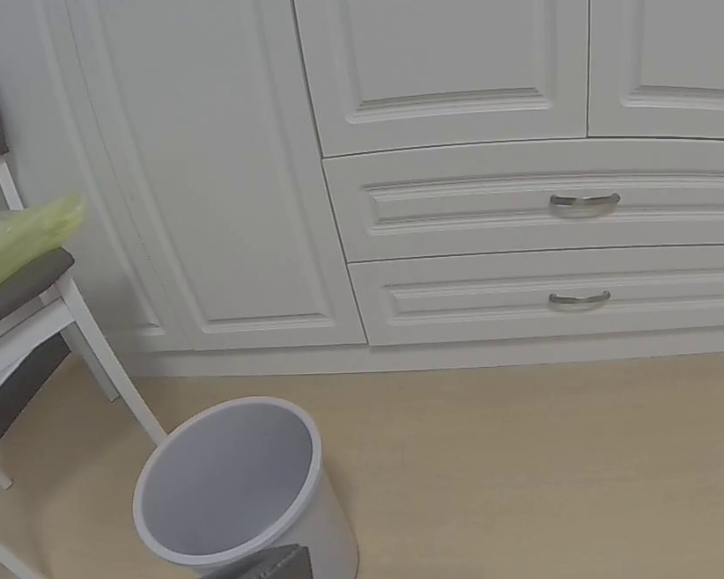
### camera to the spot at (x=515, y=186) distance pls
0.653 m.

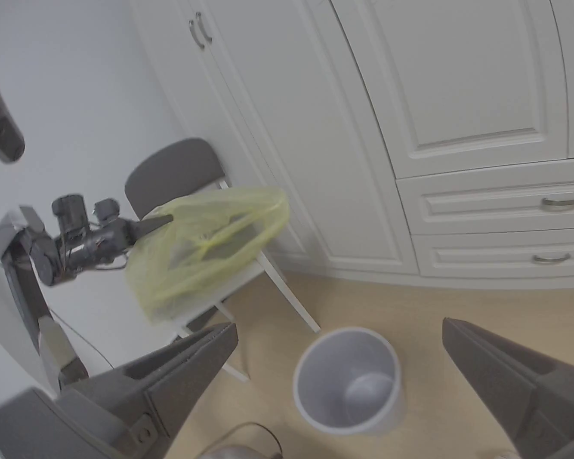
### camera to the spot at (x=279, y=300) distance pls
1.042 m.

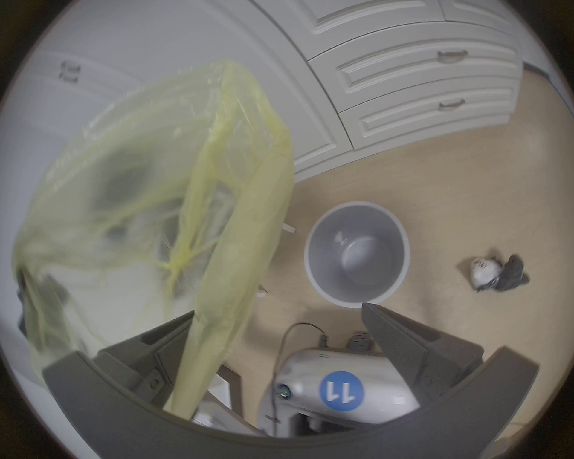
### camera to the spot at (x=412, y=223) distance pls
0.424 m.

